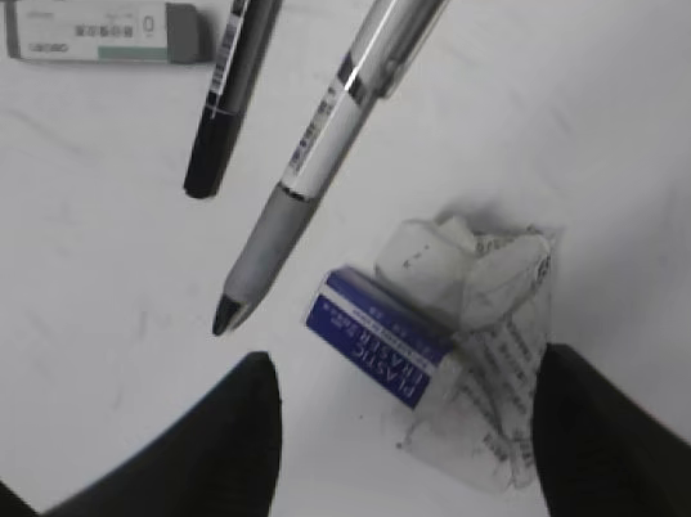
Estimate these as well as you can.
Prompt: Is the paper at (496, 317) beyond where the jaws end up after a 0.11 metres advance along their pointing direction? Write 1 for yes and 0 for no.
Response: 0

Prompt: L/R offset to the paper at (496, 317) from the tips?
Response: Right: 0.024 metres

